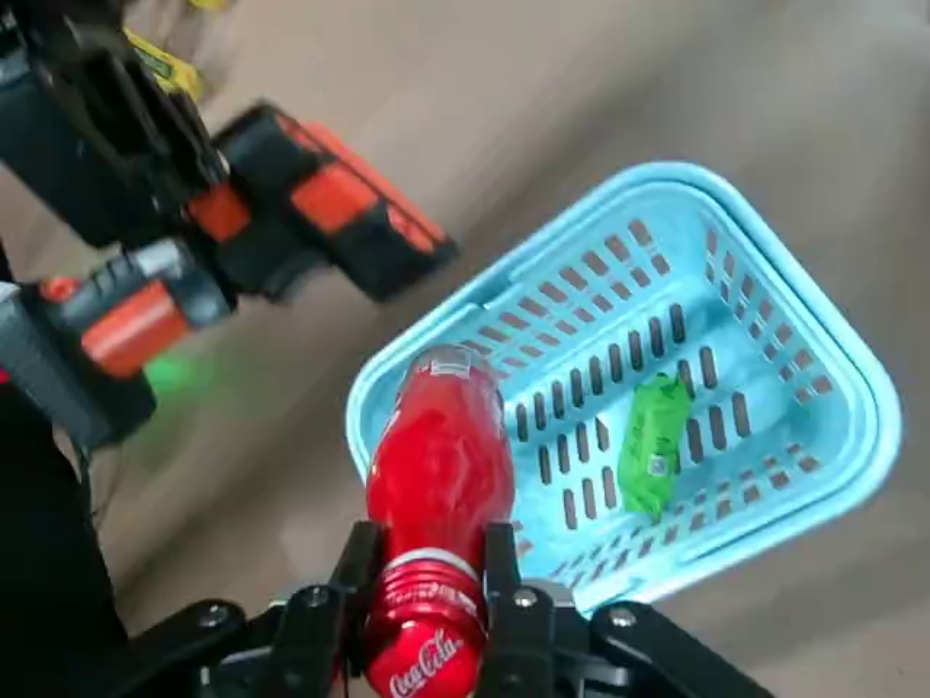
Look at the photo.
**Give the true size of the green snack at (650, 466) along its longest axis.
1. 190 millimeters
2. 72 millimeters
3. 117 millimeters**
3

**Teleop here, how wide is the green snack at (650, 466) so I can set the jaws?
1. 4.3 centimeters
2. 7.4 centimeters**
1

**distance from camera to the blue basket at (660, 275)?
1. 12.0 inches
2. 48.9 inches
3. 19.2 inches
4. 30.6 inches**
3

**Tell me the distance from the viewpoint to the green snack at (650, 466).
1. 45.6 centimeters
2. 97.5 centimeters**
1

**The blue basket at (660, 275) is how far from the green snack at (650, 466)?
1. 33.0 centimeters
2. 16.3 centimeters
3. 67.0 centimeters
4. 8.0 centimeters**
2

